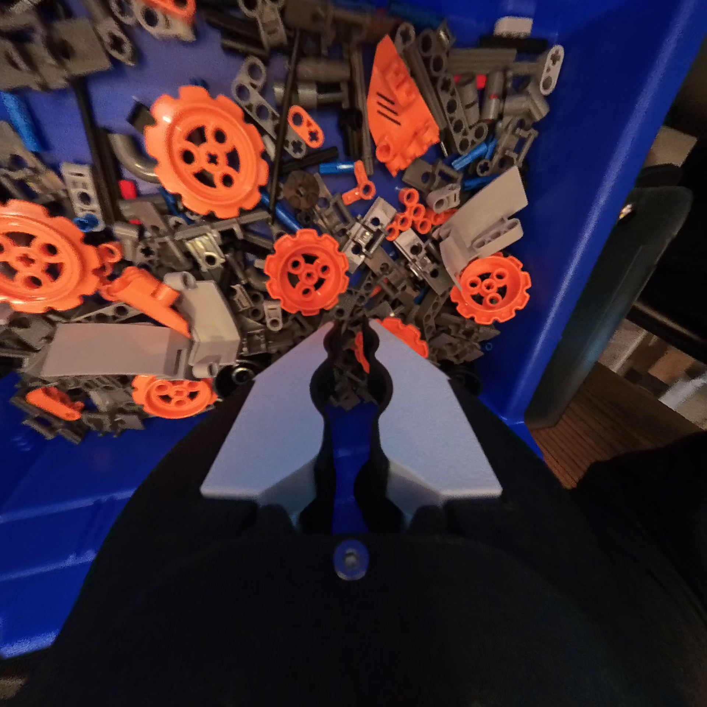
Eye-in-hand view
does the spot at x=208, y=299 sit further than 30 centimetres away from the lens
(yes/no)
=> no
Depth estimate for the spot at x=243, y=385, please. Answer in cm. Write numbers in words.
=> nine centimetres
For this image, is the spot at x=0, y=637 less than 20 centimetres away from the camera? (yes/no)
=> yes
